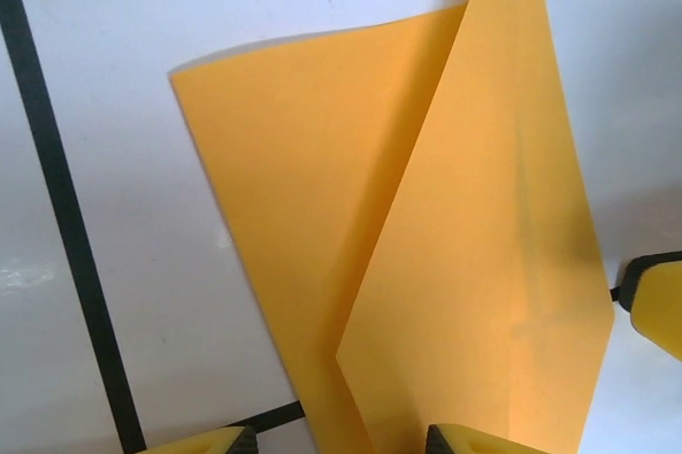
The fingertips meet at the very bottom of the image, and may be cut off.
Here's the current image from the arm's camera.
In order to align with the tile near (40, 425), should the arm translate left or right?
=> Relative to the end effector, the tile near (40, 425) falls on the left.
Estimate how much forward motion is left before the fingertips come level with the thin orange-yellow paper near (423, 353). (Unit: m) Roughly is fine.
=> In the gripper's forward direction, the gap from the tips to the thin orange-yellow paper near (423, 353) measures 0.02 m.
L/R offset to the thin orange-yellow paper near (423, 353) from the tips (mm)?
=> I need to move sideways to line up with the thin orange-yellow paper near (423, 353), and the move is 19 mm to the right.
